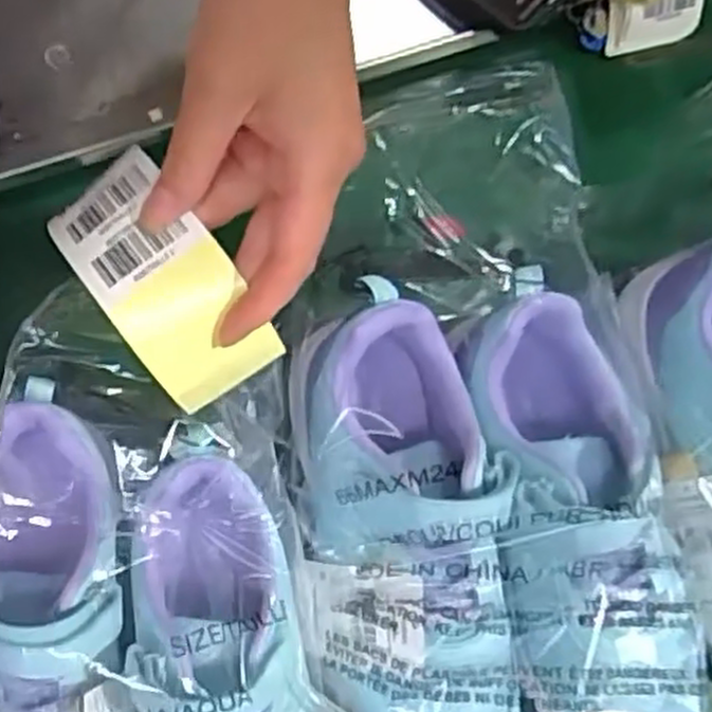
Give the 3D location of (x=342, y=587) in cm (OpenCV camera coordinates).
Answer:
(-0.9, 11.6, 41.0)

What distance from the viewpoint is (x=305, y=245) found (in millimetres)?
315

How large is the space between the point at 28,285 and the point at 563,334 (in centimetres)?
29.1

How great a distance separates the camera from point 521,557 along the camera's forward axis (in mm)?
404

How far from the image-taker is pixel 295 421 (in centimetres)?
45.5

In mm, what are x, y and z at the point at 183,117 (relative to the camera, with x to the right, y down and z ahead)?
(-66, -86, 308)

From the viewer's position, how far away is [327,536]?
0.415 m

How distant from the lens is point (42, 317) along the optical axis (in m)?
0.340

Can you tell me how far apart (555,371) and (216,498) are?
0.646 ft

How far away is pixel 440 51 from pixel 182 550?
0.357 m

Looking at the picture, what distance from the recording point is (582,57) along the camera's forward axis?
58.1 centimetres

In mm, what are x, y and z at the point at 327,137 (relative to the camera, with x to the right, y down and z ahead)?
(-14, -75, 306)

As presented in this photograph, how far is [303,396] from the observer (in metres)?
0.453

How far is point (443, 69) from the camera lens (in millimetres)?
566

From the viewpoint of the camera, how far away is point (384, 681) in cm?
39.1
